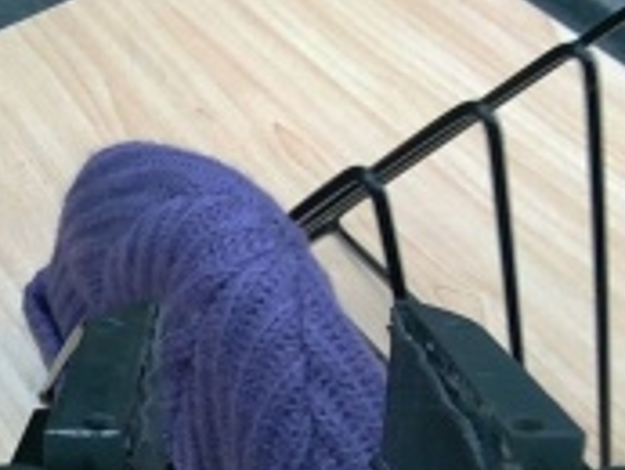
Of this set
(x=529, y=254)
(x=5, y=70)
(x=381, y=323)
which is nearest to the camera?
(x=381, y=323)

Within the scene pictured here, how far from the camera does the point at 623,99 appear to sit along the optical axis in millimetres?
450

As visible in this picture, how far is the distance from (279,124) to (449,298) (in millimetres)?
131

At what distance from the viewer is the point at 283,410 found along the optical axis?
0.139 m

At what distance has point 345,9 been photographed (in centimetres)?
48.2

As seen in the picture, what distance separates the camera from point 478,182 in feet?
1.329

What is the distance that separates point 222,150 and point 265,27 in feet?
0.326

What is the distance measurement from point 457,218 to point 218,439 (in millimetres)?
254

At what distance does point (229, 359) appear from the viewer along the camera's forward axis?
14.8 centimetres

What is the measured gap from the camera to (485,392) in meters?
0.082

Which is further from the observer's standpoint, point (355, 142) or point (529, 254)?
point (355, 142)

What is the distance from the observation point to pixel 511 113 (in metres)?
0.436

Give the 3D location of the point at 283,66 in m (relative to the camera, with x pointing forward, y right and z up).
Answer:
(0.448, -0.018, 0.092)

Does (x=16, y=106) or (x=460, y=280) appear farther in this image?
(x=16, y=106)

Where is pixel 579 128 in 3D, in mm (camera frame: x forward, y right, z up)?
(434, 135, 53)

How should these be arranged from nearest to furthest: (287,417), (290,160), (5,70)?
1. (287,417)
2. (290,160)
3. (5,70)

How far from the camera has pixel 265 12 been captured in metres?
0.477

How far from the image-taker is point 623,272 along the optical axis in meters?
0.377

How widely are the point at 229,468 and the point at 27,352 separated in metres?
0.204

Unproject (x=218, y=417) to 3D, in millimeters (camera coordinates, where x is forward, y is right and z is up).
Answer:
(153, -19, -36)

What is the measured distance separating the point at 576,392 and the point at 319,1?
0.273m

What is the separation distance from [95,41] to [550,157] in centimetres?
25.6

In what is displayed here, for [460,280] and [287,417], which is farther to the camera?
[460,280]
